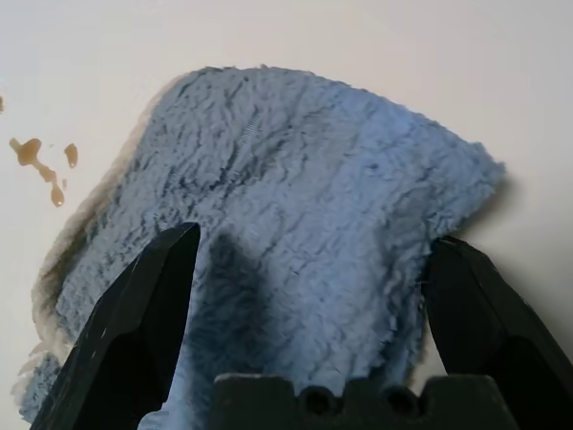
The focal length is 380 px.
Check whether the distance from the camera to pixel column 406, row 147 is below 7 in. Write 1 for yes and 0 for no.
1

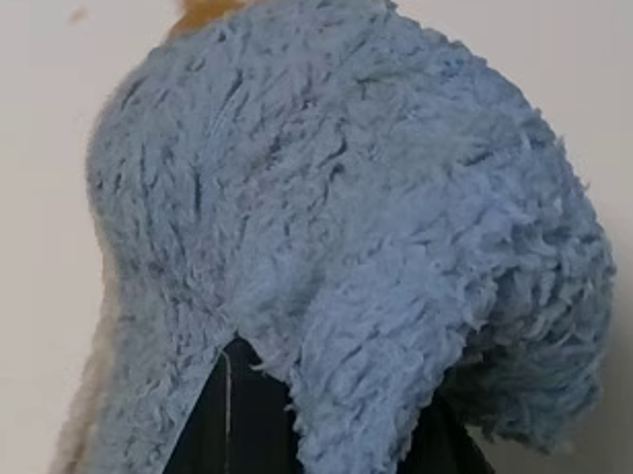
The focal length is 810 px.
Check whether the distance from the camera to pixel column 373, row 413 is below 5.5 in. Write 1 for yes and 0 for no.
1

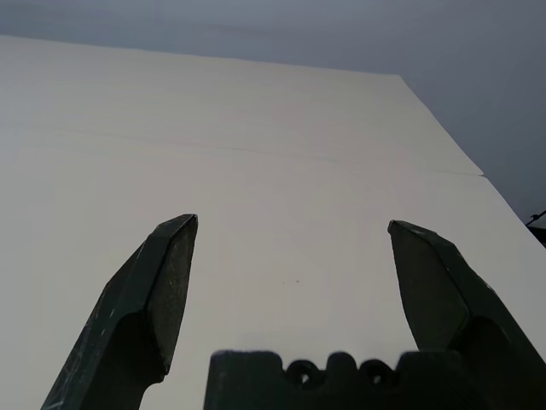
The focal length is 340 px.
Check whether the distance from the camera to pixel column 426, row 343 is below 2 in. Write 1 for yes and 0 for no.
0

